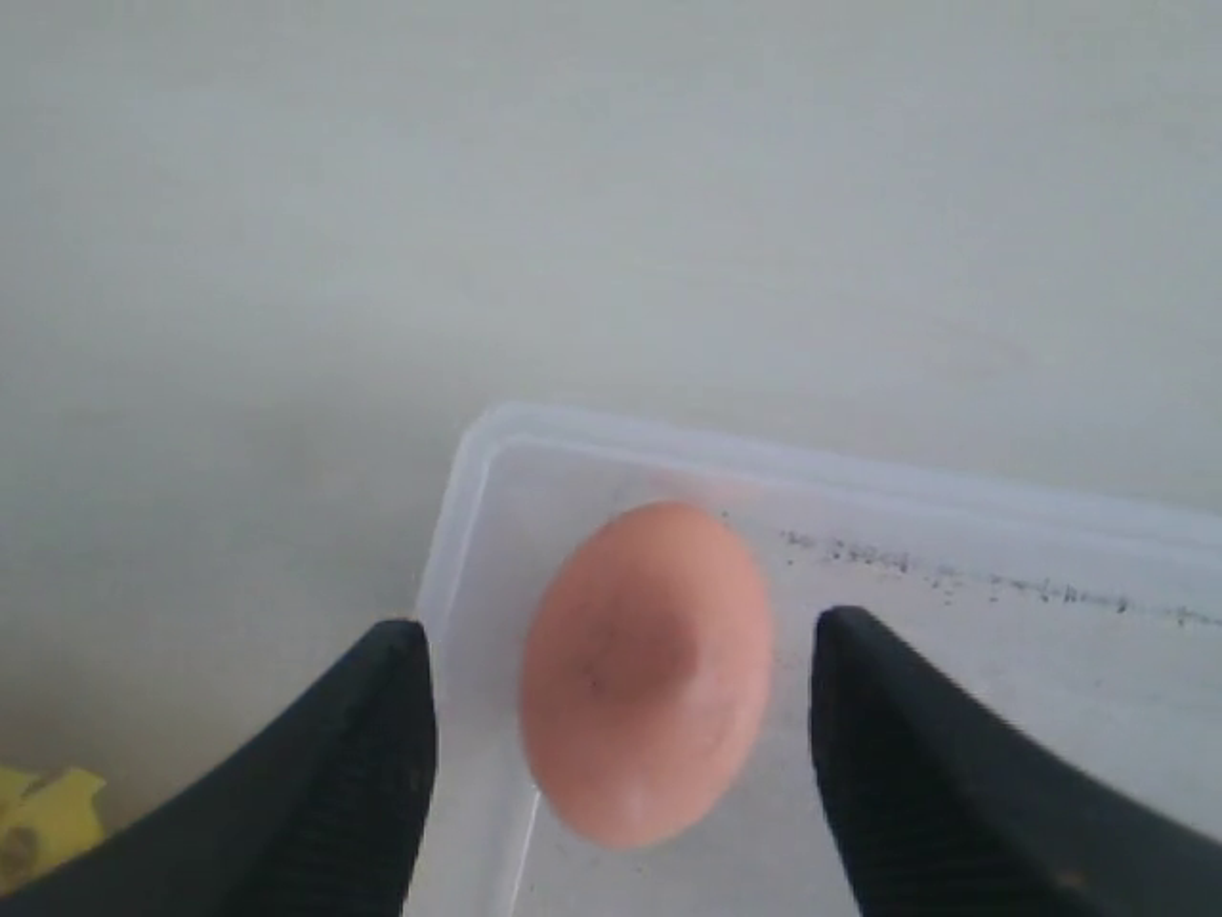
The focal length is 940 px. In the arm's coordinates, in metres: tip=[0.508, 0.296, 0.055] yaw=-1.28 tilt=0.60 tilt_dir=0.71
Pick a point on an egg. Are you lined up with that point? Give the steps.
Egg: pixel (650, 669)
Where the gripper would land if lowered straight down: (661, 672)
Gap right in the image: about -0.002 m
Gap up in the image: about 0.001 m
Image right, in the arm's axes = (cos(yaw), sin(yaw)) = (cos(-1.28), sin(-1.28)) = (0.287, -0.958)
Image up, in the arm's axes = (-sin(yaw), cos(yaw)) = (0.958, 0.287)
Move = gap right * image right + gap up * image up = -0.002 * (0.287, -0.958) + 0.001 * (0.958, 0.287) = (0.000, 0.002) m
Target = tip + move = (0.508, 0.296) + (0.000, 0.002) = (0.508, 0.298) m
Length of the move = sqrt(0.000^2 + 0.002^2) = 0.002 m
Lined up (within 0.02 m)? 0.002 < 0.02, so yes
